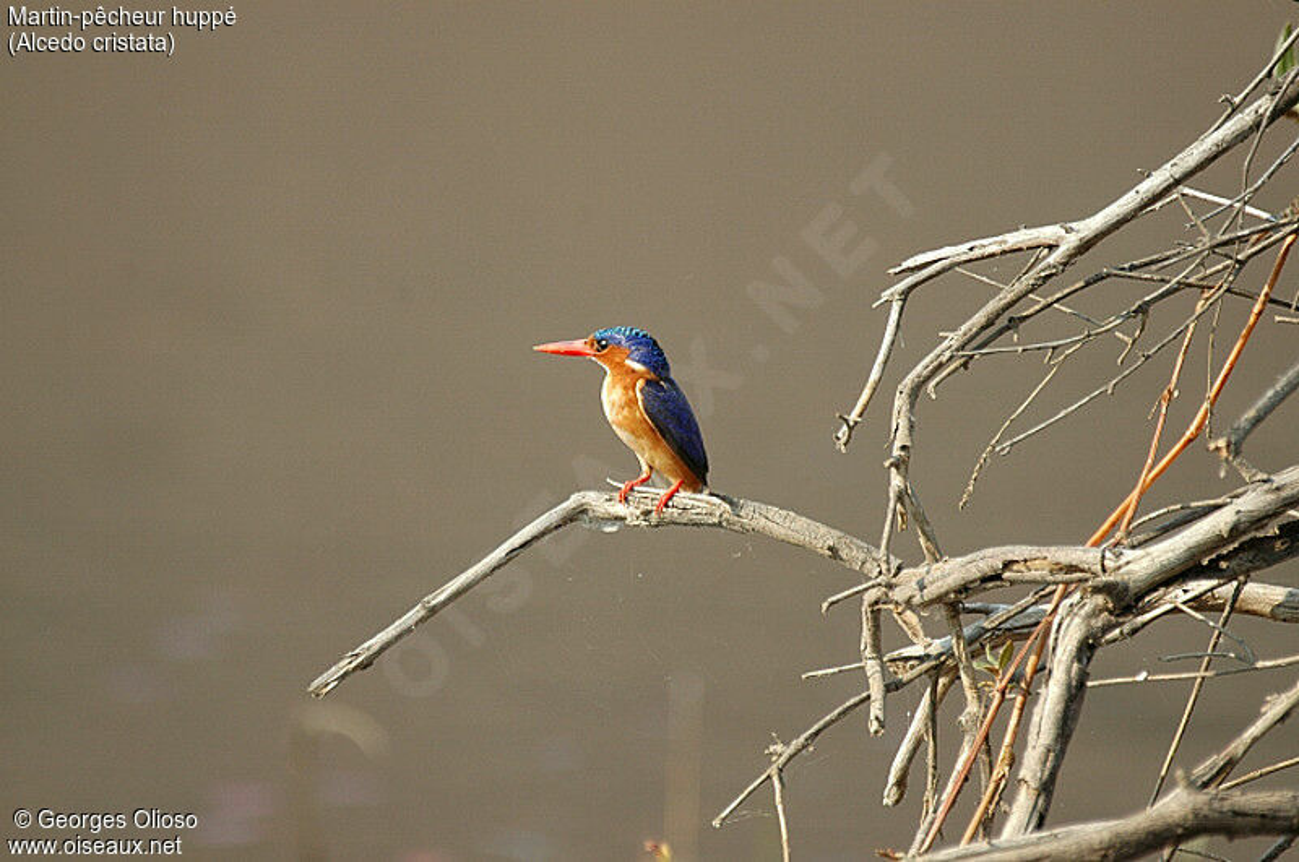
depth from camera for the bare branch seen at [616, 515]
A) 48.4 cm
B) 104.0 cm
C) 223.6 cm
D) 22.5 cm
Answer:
B
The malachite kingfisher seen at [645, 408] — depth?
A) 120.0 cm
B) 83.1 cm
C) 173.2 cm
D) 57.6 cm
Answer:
A
